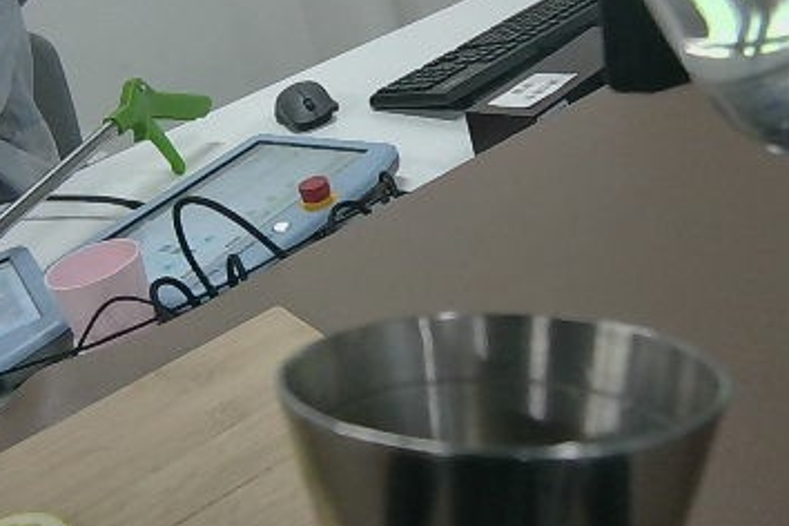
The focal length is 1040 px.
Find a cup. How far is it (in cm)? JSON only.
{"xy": [502, 466], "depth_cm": 10.9}
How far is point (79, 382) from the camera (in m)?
0.586
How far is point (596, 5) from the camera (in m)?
1.298
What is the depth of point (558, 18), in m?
1.281
